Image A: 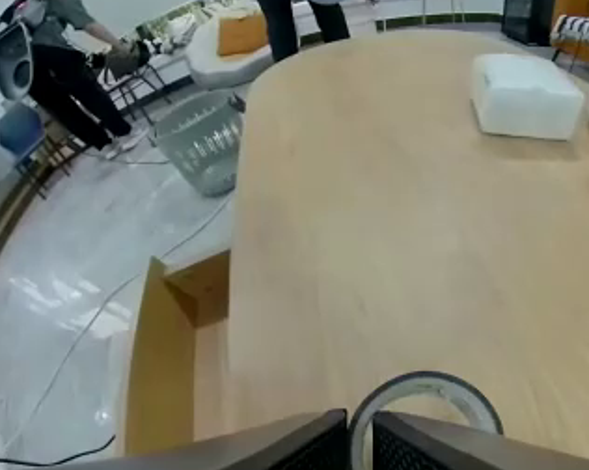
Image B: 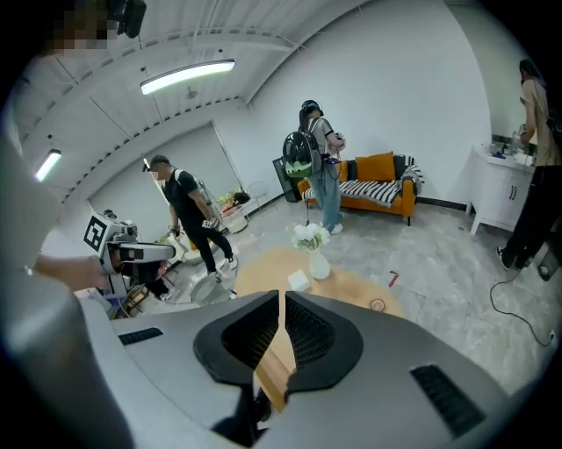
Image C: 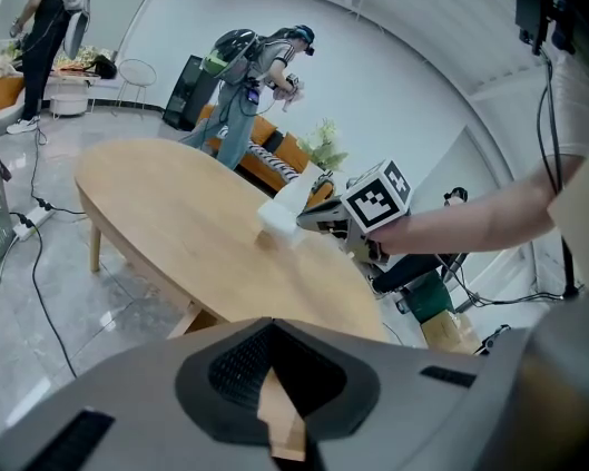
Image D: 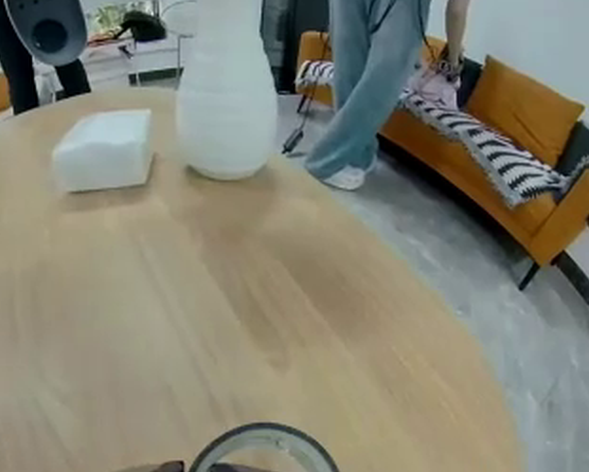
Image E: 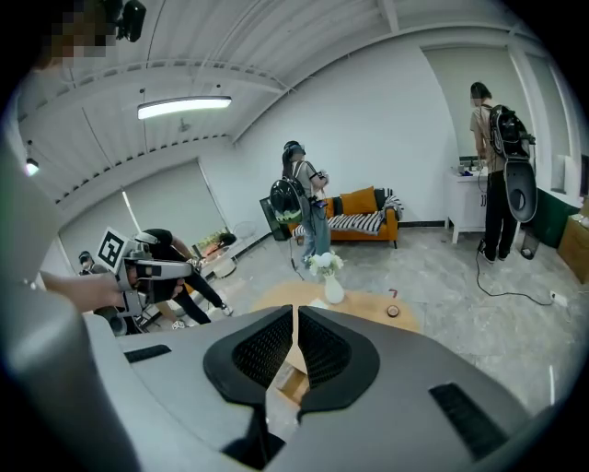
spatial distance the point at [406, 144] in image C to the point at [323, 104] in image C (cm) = 119.3
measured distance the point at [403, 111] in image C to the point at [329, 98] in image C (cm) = 97.8
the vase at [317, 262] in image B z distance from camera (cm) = 59.7
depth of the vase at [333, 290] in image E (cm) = 69.4
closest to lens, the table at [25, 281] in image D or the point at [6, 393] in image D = point at [6, 393] in image D
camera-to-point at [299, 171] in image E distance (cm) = 127.9
